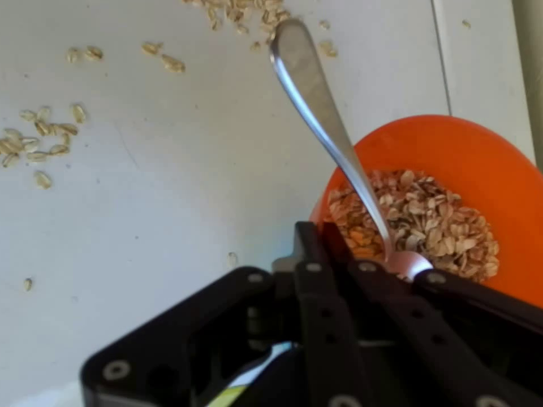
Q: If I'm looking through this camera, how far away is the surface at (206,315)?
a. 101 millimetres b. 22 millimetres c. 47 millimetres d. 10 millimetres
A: a
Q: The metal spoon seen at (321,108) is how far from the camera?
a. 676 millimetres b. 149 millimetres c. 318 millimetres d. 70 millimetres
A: b
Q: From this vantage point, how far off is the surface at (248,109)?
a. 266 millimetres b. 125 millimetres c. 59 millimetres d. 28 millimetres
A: a
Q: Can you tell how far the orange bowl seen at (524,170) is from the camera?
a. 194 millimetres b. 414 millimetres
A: a
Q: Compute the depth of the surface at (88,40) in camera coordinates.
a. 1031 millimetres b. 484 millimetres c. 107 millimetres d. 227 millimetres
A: d
